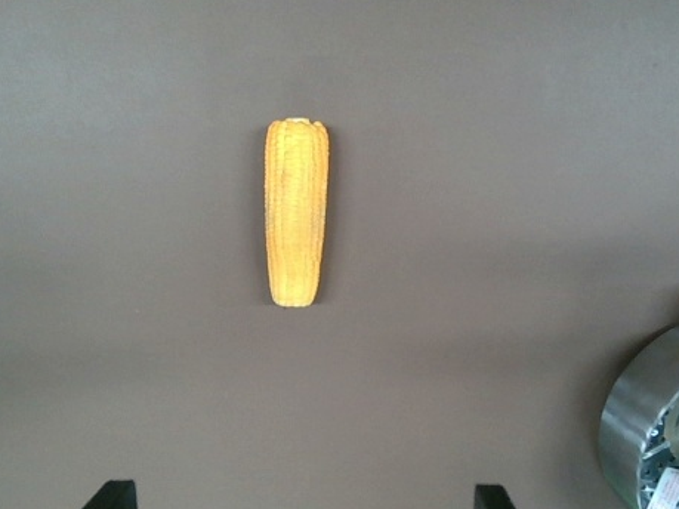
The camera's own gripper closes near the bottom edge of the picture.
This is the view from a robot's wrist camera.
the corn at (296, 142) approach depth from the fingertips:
30 centimeters
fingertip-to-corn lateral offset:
Left: 3 centimeters
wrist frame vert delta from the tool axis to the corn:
Up: 14 centimeters
